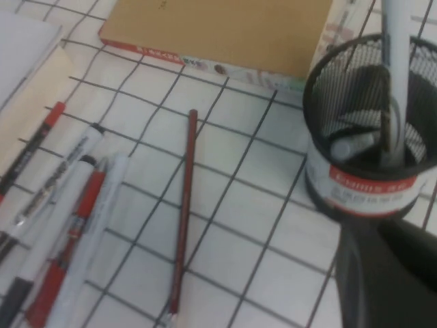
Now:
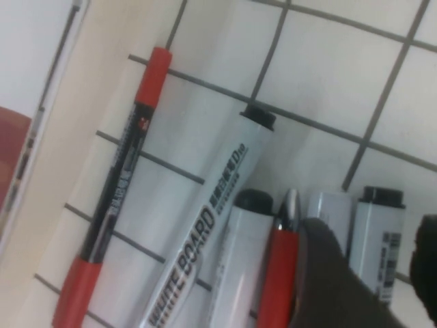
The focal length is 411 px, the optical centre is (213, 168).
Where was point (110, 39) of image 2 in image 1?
[36, 94]
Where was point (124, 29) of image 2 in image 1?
[45, 92]
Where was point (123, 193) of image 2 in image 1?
[25, 162]
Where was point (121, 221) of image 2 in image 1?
[20, 177]
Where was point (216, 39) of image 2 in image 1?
[87, 101]
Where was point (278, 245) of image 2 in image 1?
[93, 176]
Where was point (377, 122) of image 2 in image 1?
[144, 134]
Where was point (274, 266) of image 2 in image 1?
[89, 184]
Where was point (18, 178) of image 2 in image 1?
out of view
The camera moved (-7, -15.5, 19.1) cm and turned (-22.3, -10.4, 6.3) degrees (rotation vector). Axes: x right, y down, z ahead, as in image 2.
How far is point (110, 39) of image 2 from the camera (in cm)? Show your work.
In image 1: (36, 94)
Lens distortion: small
Corrected for the turn = (36, 94) rotated by (22.3, 10.4, -6.3) degrees = (84, -63)
Parallax in y = -63 − 39 = -102 px
Pixels from centre = -63 − 168 = -231 px
Depth = (focal length × move down − pixels from centre × move ahead) ÷ parallax = (411 × (-15.5) − (-231) × 19.1) ÷ (-102) = (-6370.5 − (-4412.1)) ÷ (-102) = -1958.4 ÷ (-102) = 19.2 cm
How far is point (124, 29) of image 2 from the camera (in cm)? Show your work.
In image 1: (45, 92)
Lens distortion: small
Corrected for the turn = (45, 92) rotated by (22.3, 10.4, -6.3) degrees = (92, -67)
Parallax in y = -67 − 29 = -96 px
Pixels from centre = -67 − 168 = -235 px
Depth = (focal length × move down − pixels from centre × move ahead) ÷ parallax = (411 × (-15.5) − (-235) × 19.1) ÷ (-96) = (-6370.5 − (-4488.5)) ÷ (-96) = -1882 ÷ (-96) = 19.6 cm
